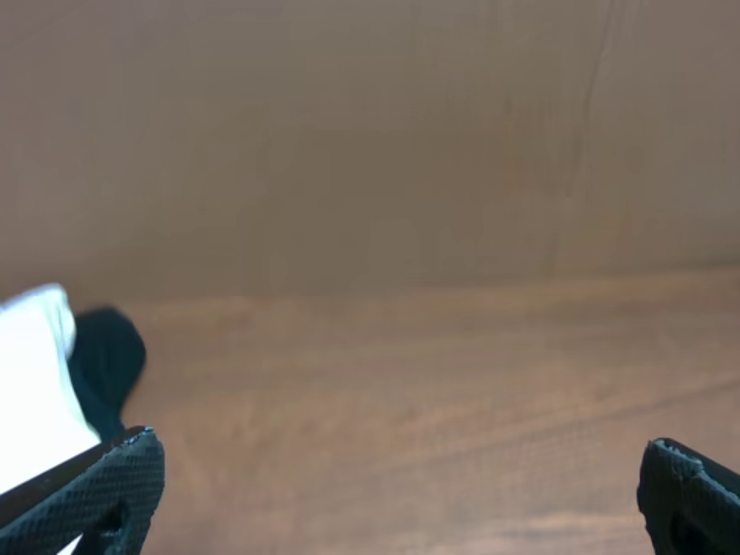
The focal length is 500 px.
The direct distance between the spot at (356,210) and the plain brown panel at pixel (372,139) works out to 8.5cm.
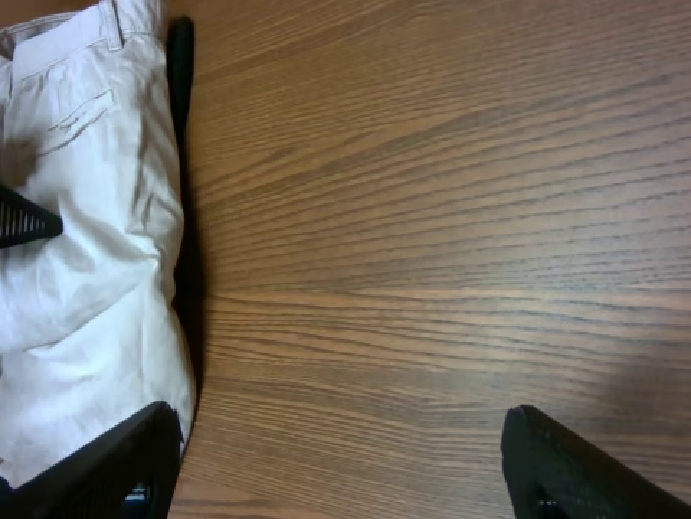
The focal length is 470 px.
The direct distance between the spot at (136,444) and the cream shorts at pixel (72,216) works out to 40.7cm.
